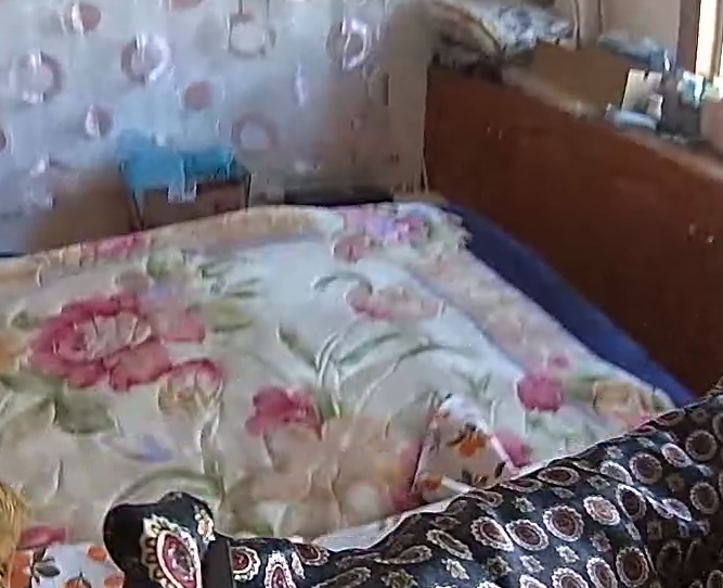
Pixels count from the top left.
**quick q: point <562, 36> farther from cam than the bed seen at <198, 344>?**
Yes.

**What distance is there between point <554, 17> and point <286, 61>? Use m.**
About 0.85 m, straight-line.

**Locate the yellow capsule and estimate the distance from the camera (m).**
I don't see a yellow capsule.

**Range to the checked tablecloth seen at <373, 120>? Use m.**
This photo doesn't show any checked tablecloth.

